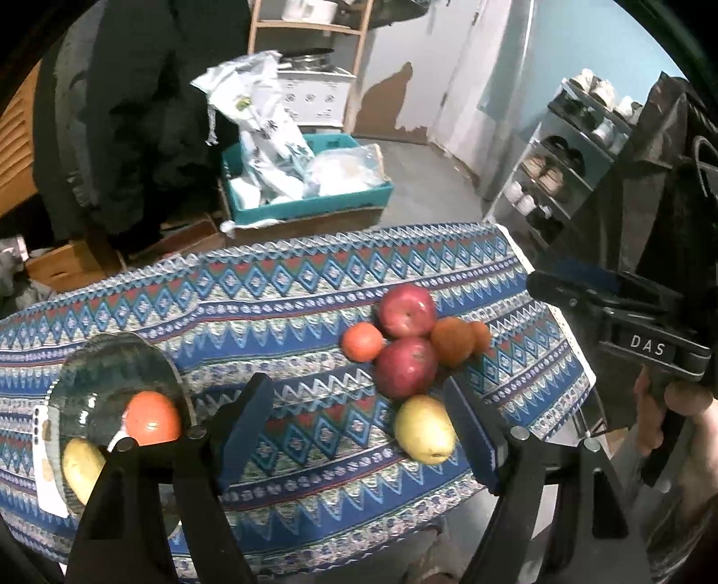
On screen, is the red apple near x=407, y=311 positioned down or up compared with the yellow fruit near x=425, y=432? Up.
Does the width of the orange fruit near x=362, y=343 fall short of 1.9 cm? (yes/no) No.
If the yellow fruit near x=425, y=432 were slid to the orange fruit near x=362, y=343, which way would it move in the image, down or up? Up.
